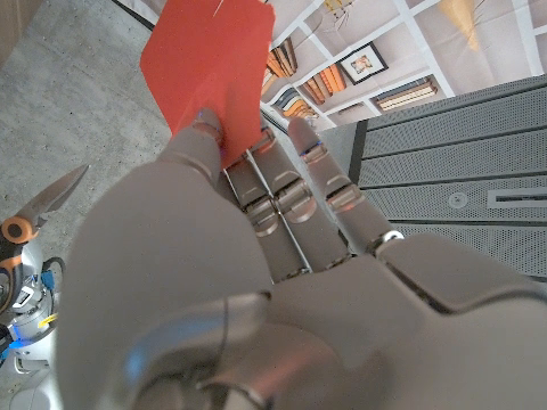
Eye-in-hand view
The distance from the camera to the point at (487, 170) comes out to 1205 mm.
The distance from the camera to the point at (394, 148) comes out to 1541 mm.
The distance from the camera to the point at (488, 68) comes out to 605 mm.
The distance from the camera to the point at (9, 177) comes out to 595 mm.
